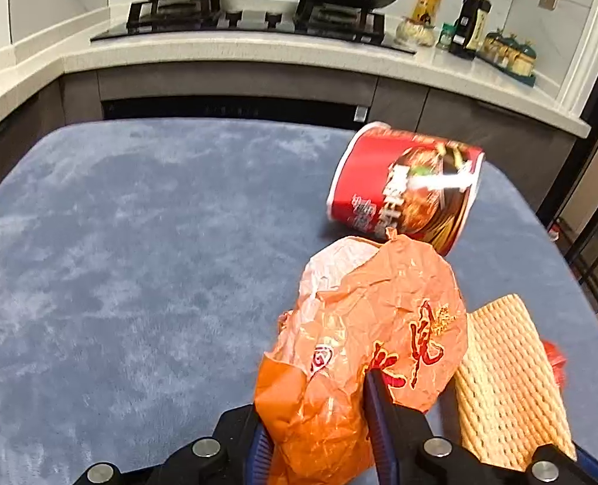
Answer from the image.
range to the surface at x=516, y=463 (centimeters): 13.3
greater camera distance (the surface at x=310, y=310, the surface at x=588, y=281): surface at x=588, y=281
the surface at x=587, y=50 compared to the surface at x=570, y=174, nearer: surface at x=587, y=50
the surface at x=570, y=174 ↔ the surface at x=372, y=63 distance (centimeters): 71.5
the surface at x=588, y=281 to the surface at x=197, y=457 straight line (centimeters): 112.3
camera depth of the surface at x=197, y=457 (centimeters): 6.9
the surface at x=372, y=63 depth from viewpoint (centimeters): 65.5
